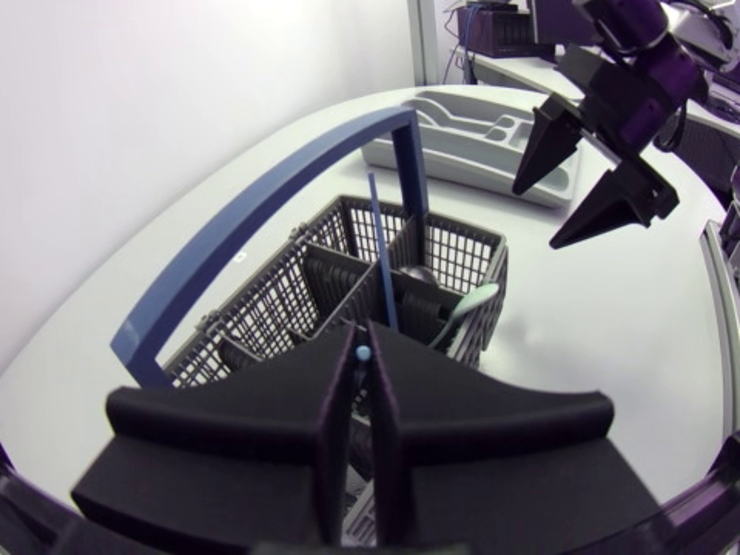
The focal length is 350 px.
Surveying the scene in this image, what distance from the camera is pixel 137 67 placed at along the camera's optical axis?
1.394 feet

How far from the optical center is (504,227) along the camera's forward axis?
1.382ft

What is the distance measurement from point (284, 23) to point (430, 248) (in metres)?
0.732

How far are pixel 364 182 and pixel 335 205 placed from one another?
253 millimetres

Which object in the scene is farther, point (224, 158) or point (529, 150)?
point (224, 158)

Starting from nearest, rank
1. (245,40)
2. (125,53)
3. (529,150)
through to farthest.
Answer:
(529,150) < (125,53) < (245,40)

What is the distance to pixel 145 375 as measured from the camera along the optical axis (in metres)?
0.096

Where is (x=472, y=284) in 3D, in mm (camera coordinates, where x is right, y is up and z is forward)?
(86, -7, 285)

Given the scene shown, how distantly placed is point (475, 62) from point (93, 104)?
1306mm

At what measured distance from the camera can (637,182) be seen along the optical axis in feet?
0.572

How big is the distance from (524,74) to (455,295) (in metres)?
1.070

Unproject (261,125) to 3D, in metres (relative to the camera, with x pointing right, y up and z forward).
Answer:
(-0.254, 0.351, 0.732)

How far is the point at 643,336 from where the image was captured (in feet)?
0.916

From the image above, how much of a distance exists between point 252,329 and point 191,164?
1.702 ft

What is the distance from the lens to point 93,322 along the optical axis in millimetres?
386

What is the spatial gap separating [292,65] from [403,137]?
71.3 cm

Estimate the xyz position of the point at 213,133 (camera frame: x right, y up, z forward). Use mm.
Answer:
(-325, 295, 629)

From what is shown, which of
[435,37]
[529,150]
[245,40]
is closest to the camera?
[529,150]

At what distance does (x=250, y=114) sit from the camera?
0.694m

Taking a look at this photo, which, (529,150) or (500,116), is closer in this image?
(529,150)

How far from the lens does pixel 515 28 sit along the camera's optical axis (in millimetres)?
1019

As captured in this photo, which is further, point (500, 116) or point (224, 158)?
point (224, 158)

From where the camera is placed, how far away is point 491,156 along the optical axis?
1.632ft
